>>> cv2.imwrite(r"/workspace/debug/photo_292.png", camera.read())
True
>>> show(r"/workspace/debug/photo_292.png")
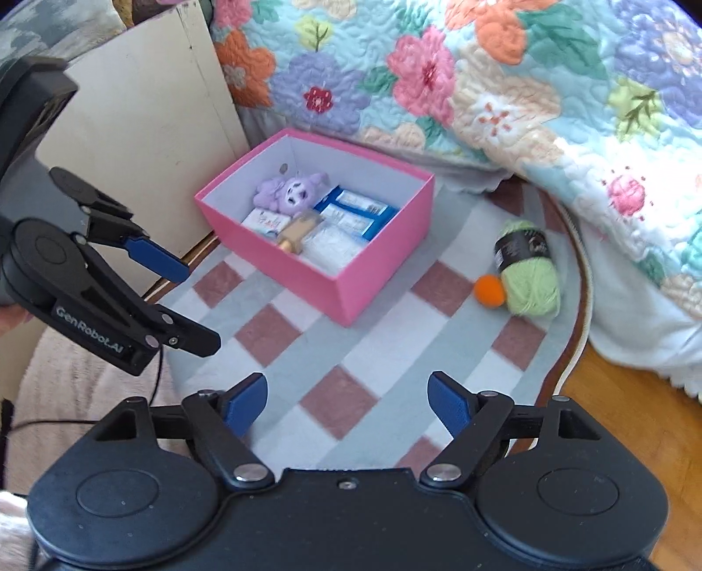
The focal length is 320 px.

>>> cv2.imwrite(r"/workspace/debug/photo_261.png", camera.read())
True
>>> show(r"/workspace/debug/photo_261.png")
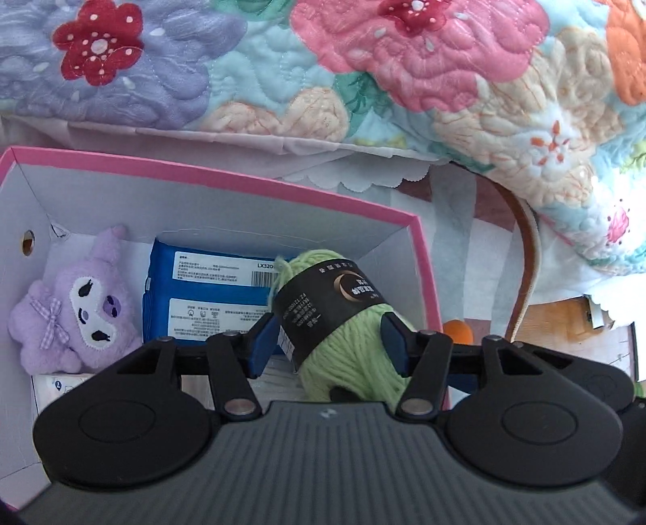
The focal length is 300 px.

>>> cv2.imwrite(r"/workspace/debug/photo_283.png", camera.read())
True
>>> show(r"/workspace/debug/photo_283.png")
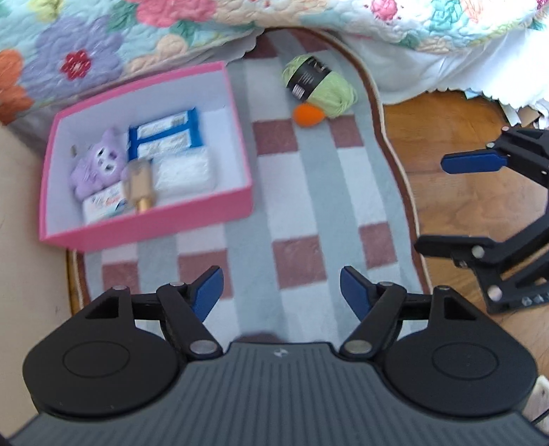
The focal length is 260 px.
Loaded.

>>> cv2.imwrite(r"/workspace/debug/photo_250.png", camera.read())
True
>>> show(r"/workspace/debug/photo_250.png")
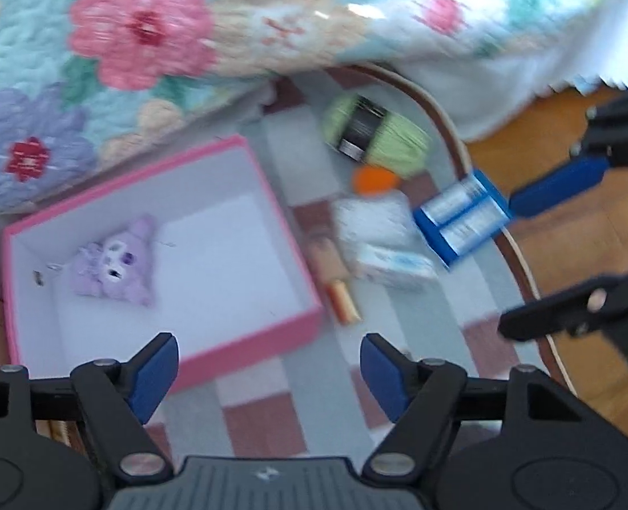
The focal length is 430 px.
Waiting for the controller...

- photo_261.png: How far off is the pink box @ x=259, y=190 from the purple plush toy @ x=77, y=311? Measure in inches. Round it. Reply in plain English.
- Roughly 5 inches.
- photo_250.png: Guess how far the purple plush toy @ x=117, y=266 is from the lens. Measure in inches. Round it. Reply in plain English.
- 16 inches, roughly.
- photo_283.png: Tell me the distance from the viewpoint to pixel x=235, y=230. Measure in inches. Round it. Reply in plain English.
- About 14 inches.
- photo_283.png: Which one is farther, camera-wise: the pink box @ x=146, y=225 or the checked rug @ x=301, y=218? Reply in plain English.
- The checked rug is more distant.
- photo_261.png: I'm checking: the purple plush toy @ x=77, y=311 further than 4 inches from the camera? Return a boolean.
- True
